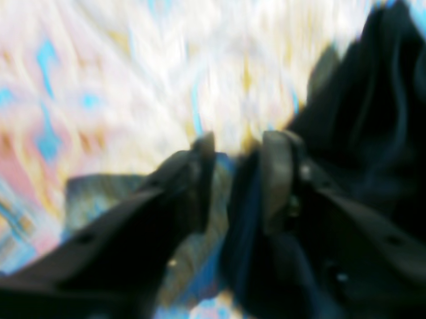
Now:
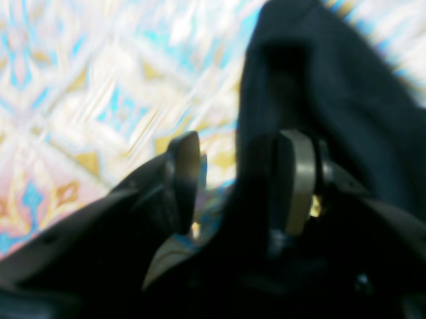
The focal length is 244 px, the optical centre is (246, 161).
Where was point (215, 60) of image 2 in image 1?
out of view
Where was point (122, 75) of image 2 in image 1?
out of view
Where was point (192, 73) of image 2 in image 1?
out of view
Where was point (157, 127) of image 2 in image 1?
[198, 29]
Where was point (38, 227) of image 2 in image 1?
[52, 93]
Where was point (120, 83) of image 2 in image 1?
out of view
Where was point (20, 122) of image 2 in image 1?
out of view
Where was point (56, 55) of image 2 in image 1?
out of view
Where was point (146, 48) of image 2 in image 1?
out of view
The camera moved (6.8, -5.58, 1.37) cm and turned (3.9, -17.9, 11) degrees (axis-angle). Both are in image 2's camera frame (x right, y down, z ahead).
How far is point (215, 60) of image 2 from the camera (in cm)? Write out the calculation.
In image 1: out of view, so can't triangulate
Estimated depth ≈ 17.7 cm
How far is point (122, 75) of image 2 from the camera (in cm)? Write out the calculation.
In image 1: out of view, so can't triangulate
Estimated depth ≈ 17.4 cm
